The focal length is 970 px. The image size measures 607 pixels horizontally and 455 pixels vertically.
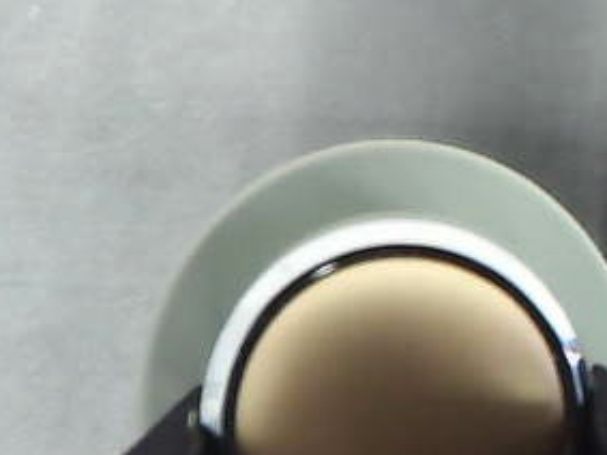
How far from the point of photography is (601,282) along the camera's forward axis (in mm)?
134

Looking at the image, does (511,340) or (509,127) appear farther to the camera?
(509,127)

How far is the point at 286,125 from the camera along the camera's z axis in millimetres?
415

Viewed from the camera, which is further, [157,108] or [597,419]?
[157,108]

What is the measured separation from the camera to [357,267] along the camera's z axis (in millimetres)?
108

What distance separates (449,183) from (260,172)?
0.293 metres

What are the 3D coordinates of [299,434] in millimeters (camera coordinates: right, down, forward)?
(0, 22, 108)

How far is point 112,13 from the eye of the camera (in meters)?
0.431

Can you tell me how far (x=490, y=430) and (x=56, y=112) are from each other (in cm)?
35.3

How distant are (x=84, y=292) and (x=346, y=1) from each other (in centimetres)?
16.5

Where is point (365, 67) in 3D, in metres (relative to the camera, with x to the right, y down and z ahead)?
(0.026, -0.068, 0.413)

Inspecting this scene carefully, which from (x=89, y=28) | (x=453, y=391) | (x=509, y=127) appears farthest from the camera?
(x=89, y=28)

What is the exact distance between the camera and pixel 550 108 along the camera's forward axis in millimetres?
400

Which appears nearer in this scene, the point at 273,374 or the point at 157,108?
the point at 273,374

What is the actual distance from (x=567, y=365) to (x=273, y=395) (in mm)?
33

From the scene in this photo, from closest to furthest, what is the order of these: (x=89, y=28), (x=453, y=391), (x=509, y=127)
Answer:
(x=453, y=391)
(x=509, y=127)
(x=89, y=28)

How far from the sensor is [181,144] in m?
0.420

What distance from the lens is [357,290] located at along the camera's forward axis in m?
0.108

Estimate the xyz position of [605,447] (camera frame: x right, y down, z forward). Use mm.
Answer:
(32, 23, 102)

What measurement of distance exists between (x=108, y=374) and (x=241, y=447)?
313 millimetres

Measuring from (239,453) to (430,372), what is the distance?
0.89 inches

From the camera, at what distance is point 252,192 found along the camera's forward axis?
5.25 inches

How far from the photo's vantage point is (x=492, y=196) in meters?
0.125
